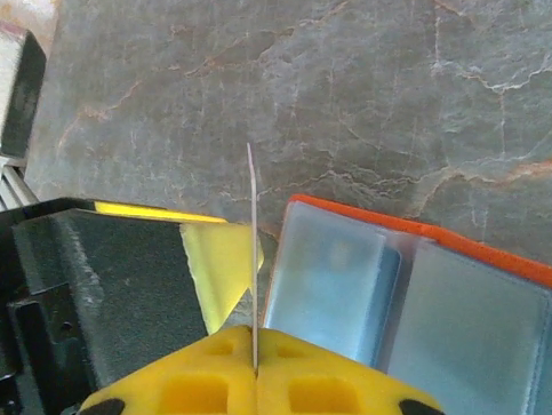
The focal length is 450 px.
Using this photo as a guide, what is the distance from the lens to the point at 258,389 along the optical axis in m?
0.068

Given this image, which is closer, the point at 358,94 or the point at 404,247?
the point at 404,247

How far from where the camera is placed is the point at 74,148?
1.386ft

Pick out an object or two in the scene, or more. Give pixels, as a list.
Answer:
- thin pale credit card (254,244)

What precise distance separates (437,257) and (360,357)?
48mm

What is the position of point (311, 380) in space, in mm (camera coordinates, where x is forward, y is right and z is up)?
(73, 6, -27)

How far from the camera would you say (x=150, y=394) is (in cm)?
6.6

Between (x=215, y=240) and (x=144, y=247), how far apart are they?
0.88 inches

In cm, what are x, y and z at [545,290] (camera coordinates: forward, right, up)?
(13.3, 7.9, -2.4)

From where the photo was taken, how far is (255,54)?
24.3cm

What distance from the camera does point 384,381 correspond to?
0.233 ft

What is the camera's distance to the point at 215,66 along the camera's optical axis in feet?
0.880

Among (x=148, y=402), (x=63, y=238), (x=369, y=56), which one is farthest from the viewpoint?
(x=369, y=56)

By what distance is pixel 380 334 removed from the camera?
0.552 feet

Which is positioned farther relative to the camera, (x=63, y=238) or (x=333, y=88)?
(x=333, y=88)

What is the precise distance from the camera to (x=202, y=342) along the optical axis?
8.3 cm

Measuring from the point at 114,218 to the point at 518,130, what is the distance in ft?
0.430

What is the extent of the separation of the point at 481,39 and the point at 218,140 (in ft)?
0.495
